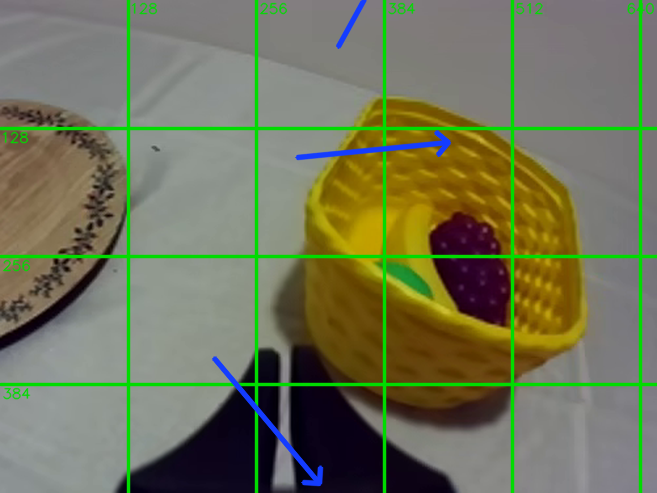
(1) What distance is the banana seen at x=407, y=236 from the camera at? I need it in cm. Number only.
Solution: 38.3
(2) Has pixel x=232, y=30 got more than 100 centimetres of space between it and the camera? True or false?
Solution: False
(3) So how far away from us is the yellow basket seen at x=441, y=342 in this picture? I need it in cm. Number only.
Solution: 24.7
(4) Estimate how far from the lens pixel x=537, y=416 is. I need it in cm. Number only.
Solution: 33.3
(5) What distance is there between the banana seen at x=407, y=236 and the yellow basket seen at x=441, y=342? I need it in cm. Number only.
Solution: 14.7
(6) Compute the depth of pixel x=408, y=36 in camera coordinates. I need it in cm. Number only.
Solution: 57.9
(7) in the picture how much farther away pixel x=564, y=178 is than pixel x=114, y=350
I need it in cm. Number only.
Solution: 33.0
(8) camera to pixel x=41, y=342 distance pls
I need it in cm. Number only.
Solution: 27.2
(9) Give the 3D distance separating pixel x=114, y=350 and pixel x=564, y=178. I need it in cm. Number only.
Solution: 57.0
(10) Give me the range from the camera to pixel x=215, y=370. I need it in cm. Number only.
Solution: 29.7
